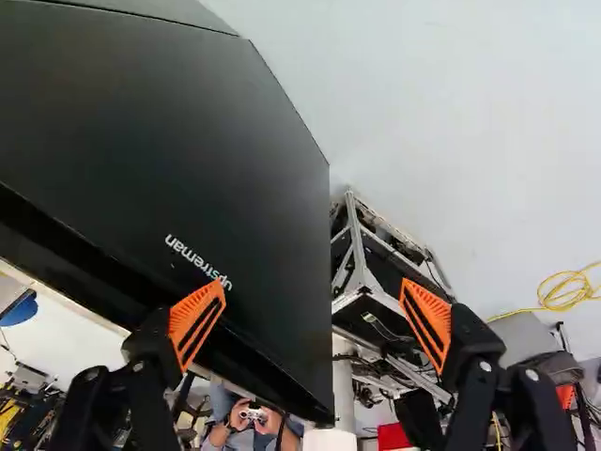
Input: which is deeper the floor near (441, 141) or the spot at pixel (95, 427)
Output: floor near (441, 141)
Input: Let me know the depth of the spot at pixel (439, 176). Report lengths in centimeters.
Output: 87.4
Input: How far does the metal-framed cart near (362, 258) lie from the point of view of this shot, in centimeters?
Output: 55.7
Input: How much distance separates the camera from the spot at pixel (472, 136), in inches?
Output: 30.8
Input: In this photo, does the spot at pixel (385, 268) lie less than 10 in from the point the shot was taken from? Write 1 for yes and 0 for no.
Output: 0
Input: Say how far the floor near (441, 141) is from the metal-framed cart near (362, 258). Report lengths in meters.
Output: 0.575
